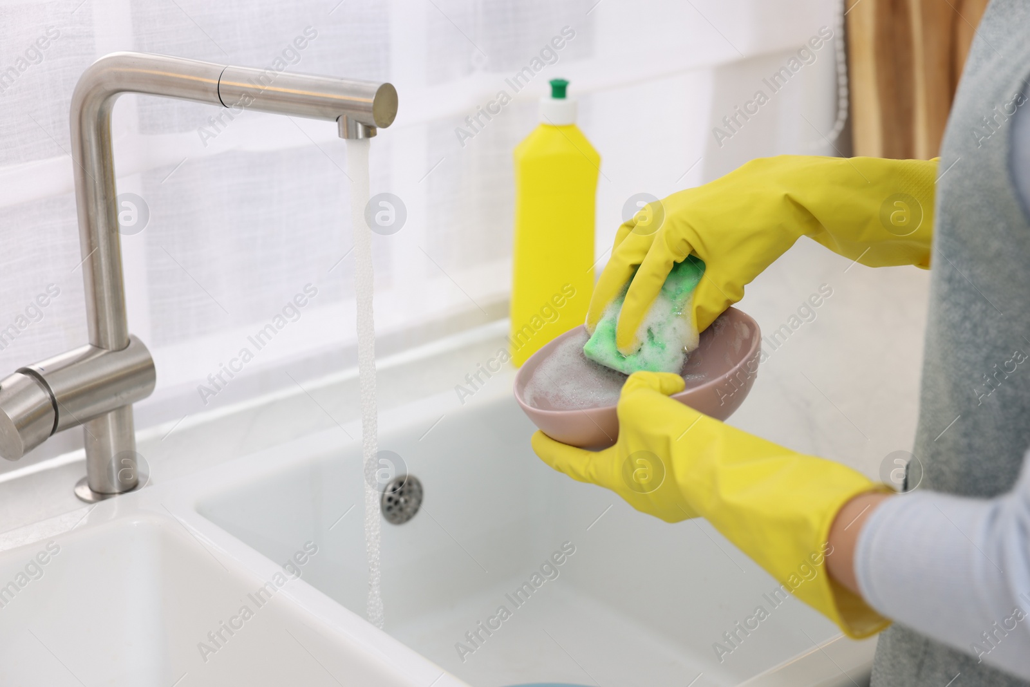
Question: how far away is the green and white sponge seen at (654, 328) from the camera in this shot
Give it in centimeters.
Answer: 99.9

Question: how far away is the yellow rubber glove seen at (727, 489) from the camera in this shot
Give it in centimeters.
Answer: 82.5

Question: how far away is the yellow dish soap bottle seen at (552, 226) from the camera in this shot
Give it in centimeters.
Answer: 131.3

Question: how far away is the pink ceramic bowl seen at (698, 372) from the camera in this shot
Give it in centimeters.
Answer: 102.4

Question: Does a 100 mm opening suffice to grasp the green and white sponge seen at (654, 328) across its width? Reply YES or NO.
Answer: YES.

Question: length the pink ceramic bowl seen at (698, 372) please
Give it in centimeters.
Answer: 16.0

